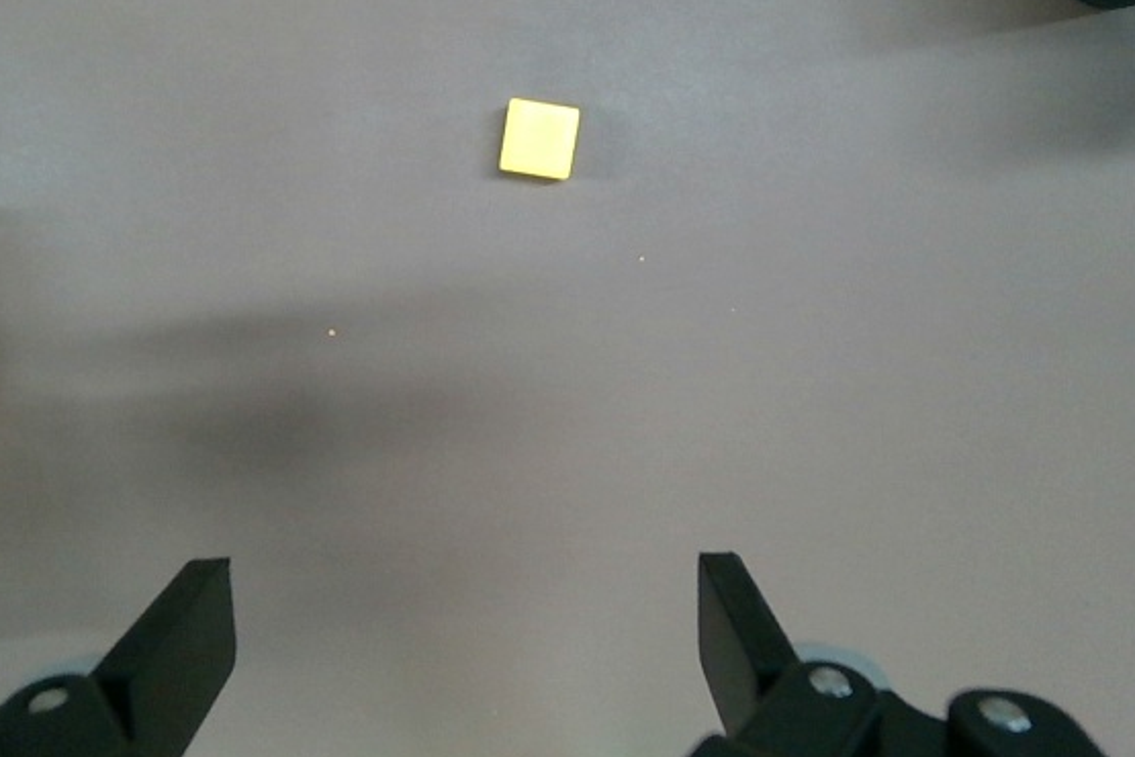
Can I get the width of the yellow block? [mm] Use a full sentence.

The yellow block is roughly 48 mm across.

